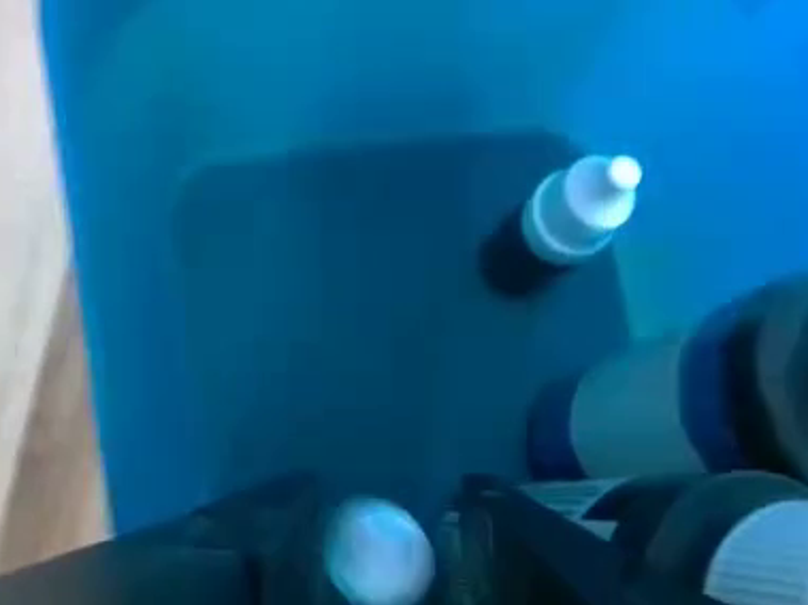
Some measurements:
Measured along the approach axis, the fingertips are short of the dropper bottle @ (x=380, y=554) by 0.5 in.
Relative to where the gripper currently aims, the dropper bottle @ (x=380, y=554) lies 0.1 in to the left and 0.7 in down.
